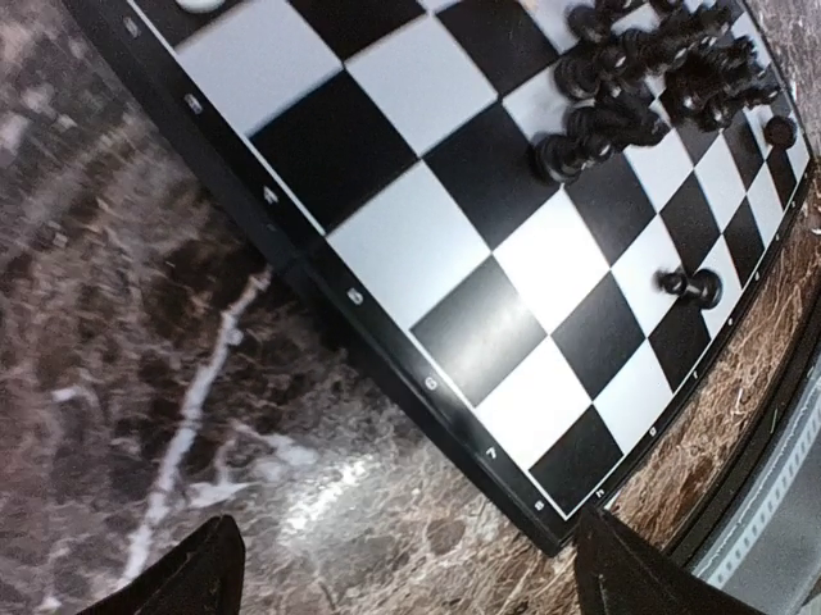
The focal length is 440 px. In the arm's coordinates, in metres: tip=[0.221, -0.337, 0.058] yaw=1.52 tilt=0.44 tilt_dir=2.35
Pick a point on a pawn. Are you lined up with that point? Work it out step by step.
Pawn: at (702, 288)
Going straight down, the gripper lands at: (367, 467)
Offset right in the picture ≈ 0.125 m
Offset up in the picture ≈ 0.053 m
Picture right, in the arm's axes = (cos(yaw), sin(yaw)) = (cos(1.52), sin(1.52)) = (0.051, 0.999)
Picture up, in the arm's axes = (-sin(yaw), cos(yaw)) = (-0.999, 0.051)
Move = offset right × picture right + offset up × picture up = 0.125 × (0.051, 0.999) + 0.053 × (-0.999, 0.051) = (-0.047, 0.128) m
New position = tip + move = (0.221, -0.337) + (-0.047, 0.128) = (0.174, -0.209) m
Length of the move = √((-0.047)² + 0.128²) = 0.136 m
Lined up (within 0.02 m)? 0.136 ≥ 0.02, so no
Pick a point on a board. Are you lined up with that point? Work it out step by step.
Board: at (377, 122)
Going straight down, the gripper lands at: (367, 467)
Offset right in the picture ≈ 0.002 m
Offset up in the picture ≈ 0.100 m
Picture right, in the arm's axes = (cos(yaw), sin(yaw)) = (cos(1.52), sin(1.52)) = (0.051, 0.999)
Picture up, in the arm's axes = (-sin(yaw), cos(yaw)) = (-0.999, 0.051)
Move = offset right × picture right + offset up × picture up = 0.002 × (0.051, 0.999) + 0.100 × (-0.999, 0.051) = (-0.100, 0.007) m
New position = tip + move = (0.221, -0.337) + (-0.100, 0.007) = (0.121, -0.330) m
Length of the move = √((-0.100)² + 0.007²) = 0.100 m
Lined up (within 0.02 m)? 0.100 ≥ 0.02, so no
